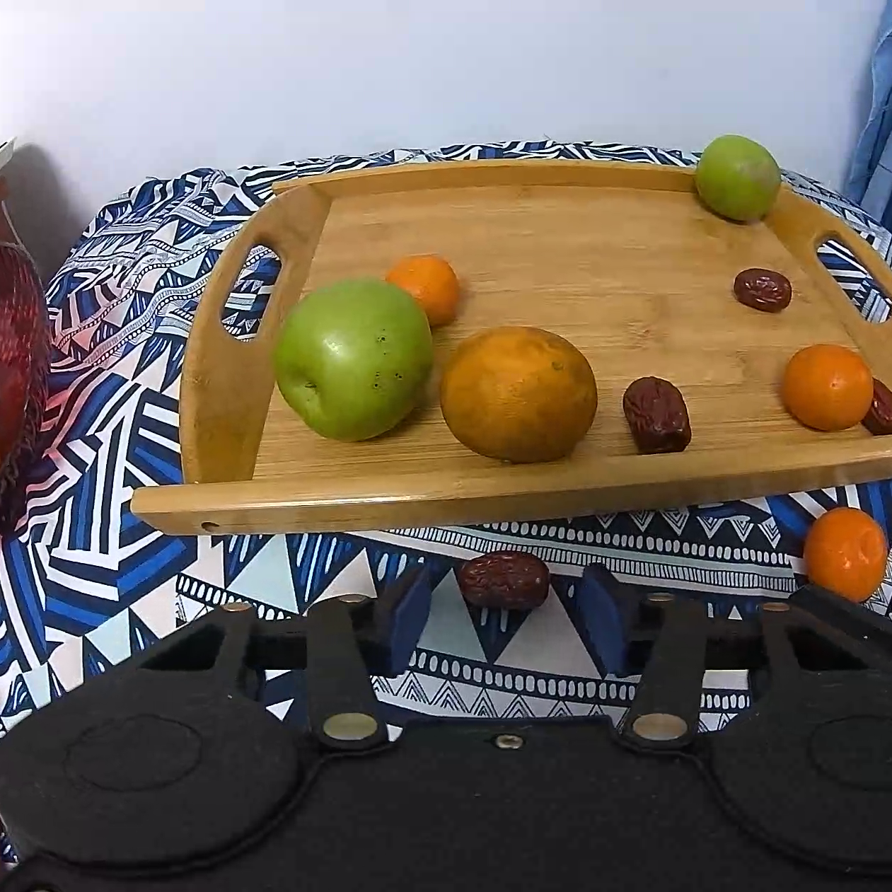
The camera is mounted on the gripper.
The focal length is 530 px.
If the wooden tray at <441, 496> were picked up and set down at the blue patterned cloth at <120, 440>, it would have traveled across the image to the left.
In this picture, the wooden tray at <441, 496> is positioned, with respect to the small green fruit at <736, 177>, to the left.
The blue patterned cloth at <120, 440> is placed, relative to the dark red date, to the left in this shot.
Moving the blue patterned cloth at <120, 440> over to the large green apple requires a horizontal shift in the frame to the right.
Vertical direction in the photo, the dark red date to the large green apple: up.
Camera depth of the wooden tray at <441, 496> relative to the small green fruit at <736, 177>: closer.
